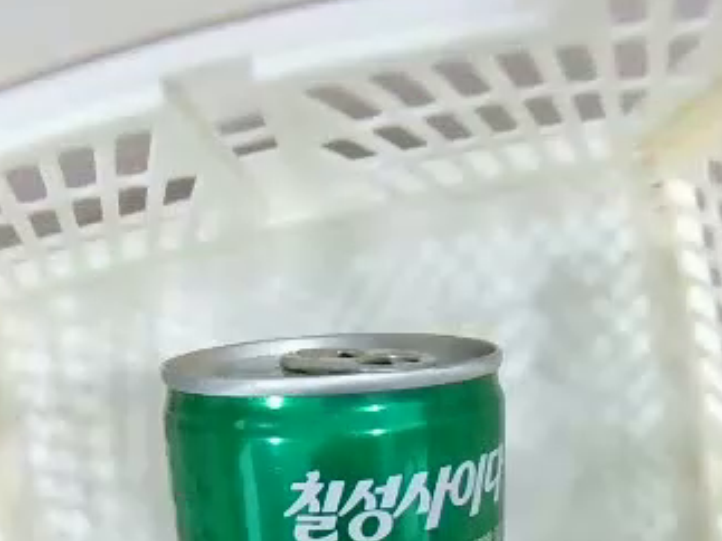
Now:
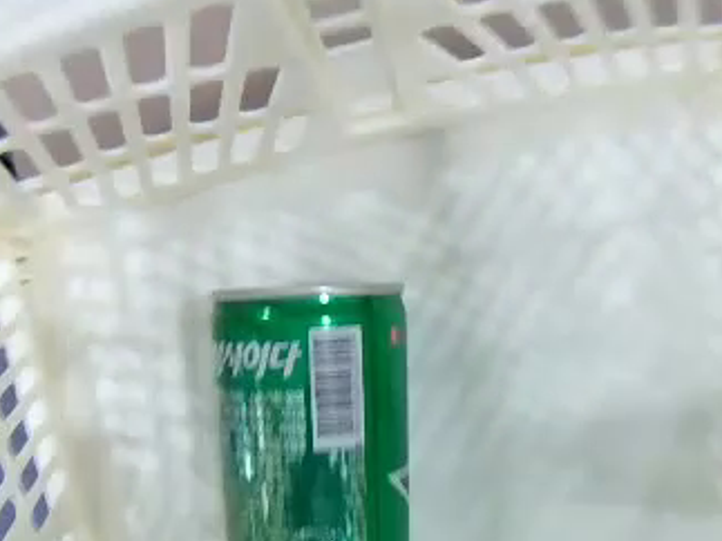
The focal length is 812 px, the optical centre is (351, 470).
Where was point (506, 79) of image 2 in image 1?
[405, 176]
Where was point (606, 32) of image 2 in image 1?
[494, 133]
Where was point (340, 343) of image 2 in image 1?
moved
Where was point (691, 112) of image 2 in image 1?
[586, 199]
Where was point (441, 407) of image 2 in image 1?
hidden
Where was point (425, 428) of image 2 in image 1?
hidden
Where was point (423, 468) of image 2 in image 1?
hidden
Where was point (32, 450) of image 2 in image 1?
out of view
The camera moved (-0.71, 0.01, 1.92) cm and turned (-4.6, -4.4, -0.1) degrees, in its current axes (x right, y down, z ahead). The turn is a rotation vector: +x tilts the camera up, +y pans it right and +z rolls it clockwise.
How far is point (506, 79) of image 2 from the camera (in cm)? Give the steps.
In image 1: (405, 176)
Lens distortion: too large to triangulate
Depth ≈ 18.6 cm
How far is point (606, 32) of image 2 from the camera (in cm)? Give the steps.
In image 1: (494, 133)
Lens distortion: too large to triangulate
Depth ≈ 15.9 cm
